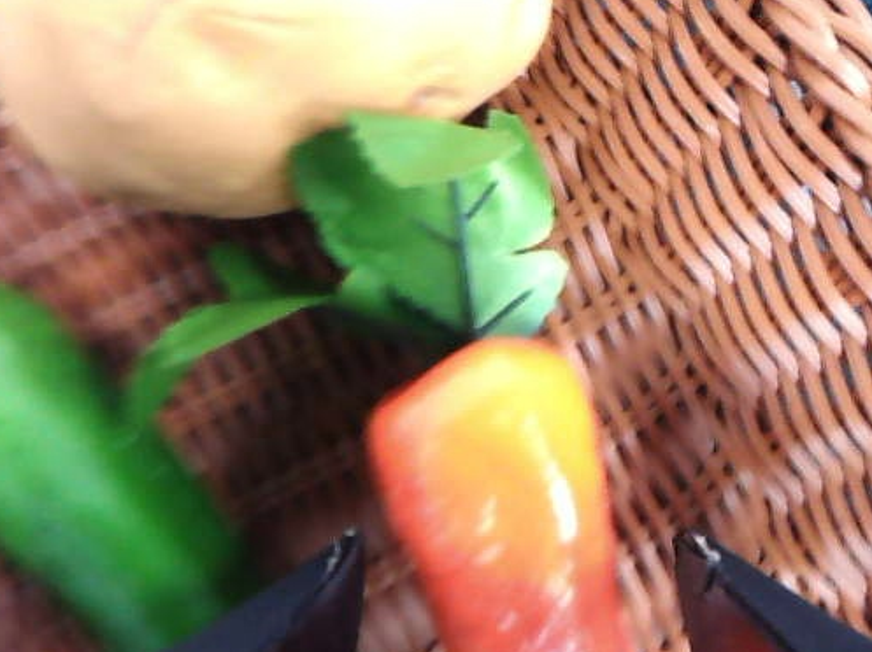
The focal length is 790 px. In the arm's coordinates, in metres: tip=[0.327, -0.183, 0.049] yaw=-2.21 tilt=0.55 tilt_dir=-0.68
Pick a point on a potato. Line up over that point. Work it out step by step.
Potato: at (250, 81)
Spot straight below the gripper: (523, 558)
Error right in the image ≈ -0.041 m
Error up in the image ≈ 0.070 m
Image right, in the arm's axes = (cos(yaw), sin(yaw)) = (cos(-2.21), sin(-2.21)) = (-0.597, -0.803)
Image up, in the arm's axes = (-sin(yaw), cos(yaw)) = (0.803, -0.597)
Move = error right * image right + error up * image up = -0.041 * (-0.597, -0.803) + 0.070 * (0.803, -0.597) = (0.081, -0.009) m
Target = tip + move = (0.327, -0.183) + (0.081, -0.009) = (0.408, -0.192) m
Length of the move = sqrt(0.081^2 + (-0.009)^2) = 0.081 m
Lined up before the move (within 0.02 m)? 0.081 >= 0.02, so no
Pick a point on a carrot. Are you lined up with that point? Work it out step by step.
Carrot: at (513, 570)
Spot straight below the gripper: (523, 558)
Error right in the image ≈ -0.002 m
Error up in the image ≈ -0.001 m
Image right, in the arm's axes = (cos(yaw), sin(yaw)) = (cos(-2.21), sin(-2.21)) = (-0.597, -0.803)
Image up, in the arm's axes = (-sin(yaw), cos(yaw)) = (0.803, -0.597)
Move = error right * image right + error up * image up = -0.002 * (-0.597, -0.803) + (-0.001) * (0.803, -0.597) = (0.000, 0.002) m
Target = tip + move = (0.327, -0.183) + (0.000, 0.002) = (0.327, -0.181) m
Length of the move = sqrt(0.000^2 + 0.002^2) = 0.002 m
Lined up (within 0.02 m)? 0.002 < 0.02, so yes
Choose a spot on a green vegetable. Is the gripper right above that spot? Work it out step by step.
Green vegetable: at (55, 447)
Spot straight below the gripper: (523, 558)
Error right in the image ≈ -0.076 m
Error up in the image ≈ 0.018 m
Image right, in the arm's axes = (cos(yaw), sin(yaw)) = (cos(-2.21), sin(-2.21)) = (-0.597, -0.803)
Image up, in the arm's axes = (-sin(yaw), cos(yaw)) = (0.803, -0.597)
Move = error right * image right + error up * image up = -0.076 * (-0.597, -0.803) + 0.018 * (0.803, -0.597) = (0.060, 0.050) m
Target = tip + move = (0.327, -0.183) + (0.060, 0.050) = (0.387, -0.133) m
Length of the move = sqrt(0.060^2 + 0.050^2) = 0.078 m
Lined up (within 0.02 m)? 0.078 >= 0.02, so no
